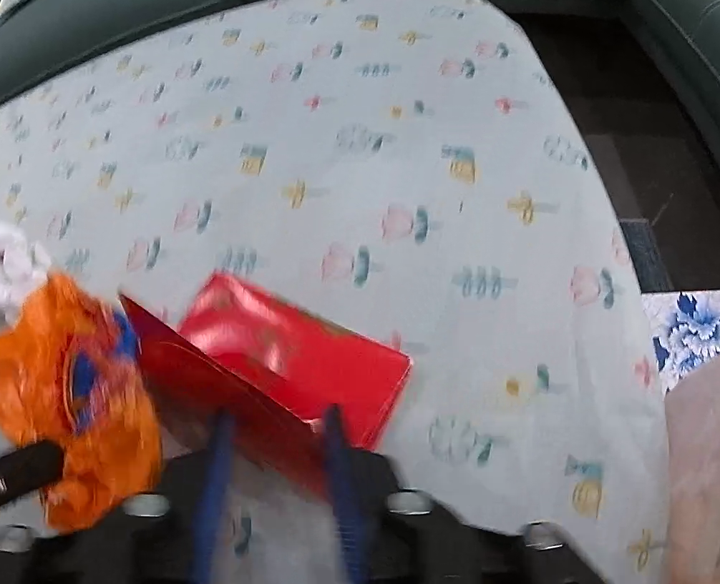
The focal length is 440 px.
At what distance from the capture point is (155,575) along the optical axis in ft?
0.187

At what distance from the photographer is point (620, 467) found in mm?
125

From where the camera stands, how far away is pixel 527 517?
0.407 feet

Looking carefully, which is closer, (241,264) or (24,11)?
(241,264)

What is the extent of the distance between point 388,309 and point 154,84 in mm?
231

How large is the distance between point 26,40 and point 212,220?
0.811 meters

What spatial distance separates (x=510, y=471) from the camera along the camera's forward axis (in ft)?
0.432

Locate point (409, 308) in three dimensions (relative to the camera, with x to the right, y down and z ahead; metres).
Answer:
(0.018, 0.006, 0.161)

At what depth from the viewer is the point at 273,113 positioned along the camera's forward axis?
0.220m

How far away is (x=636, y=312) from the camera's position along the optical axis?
14.8 centimetres

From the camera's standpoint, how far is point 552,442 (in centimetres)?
13.4

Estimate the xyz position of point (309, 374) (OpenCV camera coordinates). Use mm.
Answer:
(-15, 25, 135)

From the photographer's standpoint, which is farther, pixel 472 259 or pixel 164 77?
pixel 164 77

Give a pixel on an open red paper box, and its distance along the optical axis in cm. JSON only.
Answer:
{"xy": [290, 361], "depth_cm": 13.7}

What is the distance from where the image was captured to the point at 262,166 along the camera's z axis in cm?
20.3

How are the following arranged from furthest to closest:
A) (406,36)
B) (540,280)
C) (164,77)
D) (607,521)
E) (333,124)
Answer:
1. (164,77)
2. (406,36)
3. (333,124)
4. (540,280)
5. (607,521)

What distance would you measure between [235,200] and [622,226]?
26.83 inches

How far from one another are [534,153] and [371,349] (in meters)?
0.119
